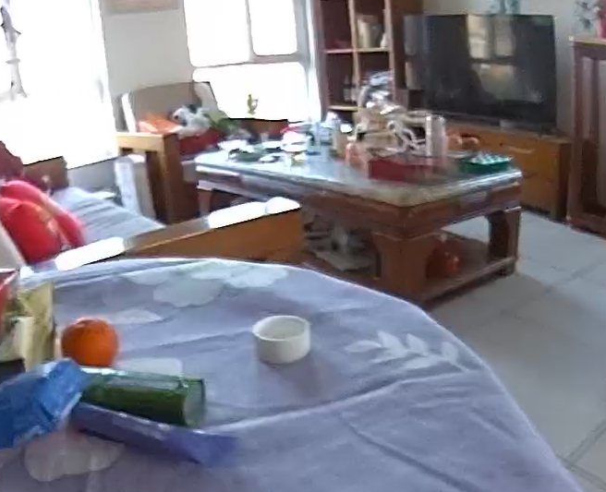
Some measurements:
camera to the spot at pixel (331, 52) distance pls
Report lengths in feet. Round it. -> 14 ft
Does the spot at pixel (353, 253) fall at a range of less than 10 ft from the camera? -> yep
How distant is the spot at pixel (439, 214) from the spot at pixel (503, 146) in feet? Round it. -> 5 ft
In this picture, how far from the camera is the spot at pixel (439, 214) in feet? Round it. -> 6 ft
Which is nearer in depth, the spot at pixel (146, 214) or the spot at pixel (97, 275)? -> the spot at pixel (97, 275)
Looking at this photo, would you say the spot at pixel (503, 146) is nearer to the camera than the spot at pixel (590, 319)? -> nope
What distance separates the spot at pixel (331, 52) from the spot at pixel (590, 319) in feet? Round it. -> 10 ft
